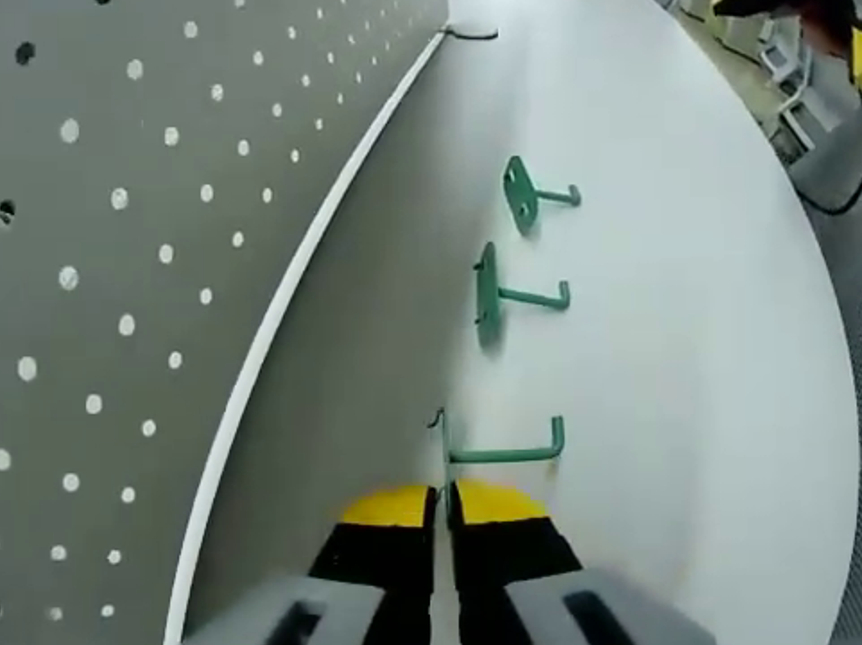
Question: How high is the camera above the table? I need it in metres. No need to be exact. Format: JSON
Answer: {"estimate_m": 0.15}

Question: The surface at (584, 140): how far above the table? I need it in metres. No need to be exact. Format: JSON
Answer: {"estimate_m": 0.00}

